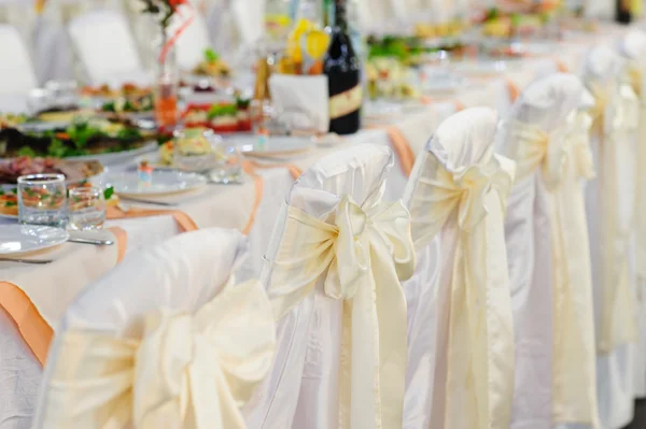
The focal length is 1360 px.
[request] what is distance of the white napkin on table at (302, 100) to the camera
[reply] The depth is 12.4 ft.
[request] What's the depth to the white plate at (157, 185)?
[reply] Roughly 10.4 ft.
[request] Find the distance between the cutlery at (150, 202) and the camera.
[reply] Looks like 10.1 ft.
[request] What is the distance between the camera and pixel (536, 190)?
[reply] About 11.7 ft from the camera.
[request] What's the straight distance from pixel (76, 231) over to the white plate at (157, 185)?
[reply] approx 1.1 ft
